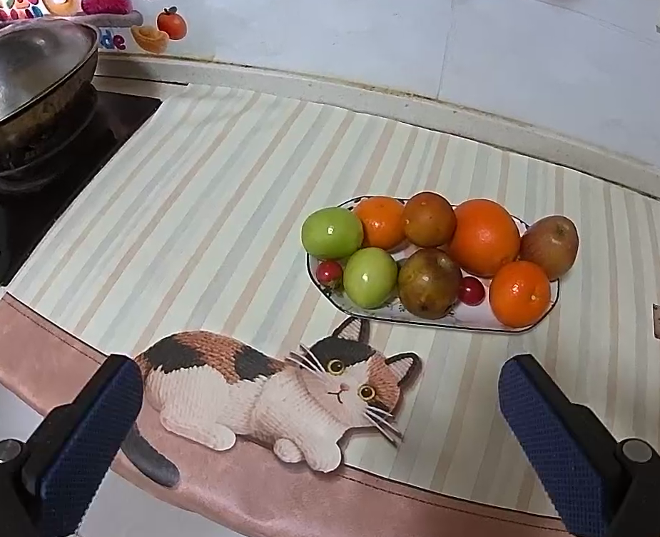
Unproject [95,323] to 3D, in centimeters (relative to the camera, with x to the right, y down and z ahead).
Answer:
(-25.6, 6.4, 42.9)

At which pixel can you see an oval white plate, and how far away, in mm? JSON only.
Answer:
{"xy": [466, 322], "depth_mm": 416}

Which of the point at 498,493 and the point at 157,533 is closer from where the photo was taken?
the point at 498,493

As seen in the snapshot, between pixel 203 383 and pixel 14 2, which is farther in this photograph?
pixel 14 2

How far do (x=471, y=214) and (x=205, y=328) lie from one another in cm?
29.1

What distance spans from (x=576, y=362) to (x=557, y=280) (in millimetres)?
90

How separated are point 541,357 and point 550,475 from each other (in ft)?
1.213

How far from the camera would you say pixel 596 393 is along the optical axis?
381mm

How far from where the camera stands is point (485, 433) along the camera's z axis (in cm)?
36.8

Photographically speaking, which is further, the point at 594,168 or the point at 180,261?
the point at 594,168

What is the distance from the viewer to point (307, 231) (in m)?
0.422

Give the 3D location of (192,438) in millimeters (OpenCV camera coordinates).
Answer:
(-124, 158, 366)

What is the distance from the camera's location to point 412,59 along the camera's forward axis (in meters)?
0.538

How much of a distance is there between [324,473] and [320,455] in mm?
17

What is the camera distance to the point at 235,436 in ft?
1.212

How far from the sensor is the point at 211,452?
359 mm

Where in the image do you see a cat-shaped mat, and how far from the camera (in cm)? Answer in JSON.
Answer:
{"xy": [286, 388], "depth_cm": 39.7}

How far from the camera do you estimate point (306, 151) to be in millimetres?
578

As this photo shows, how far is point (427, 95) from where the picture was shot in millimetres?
578
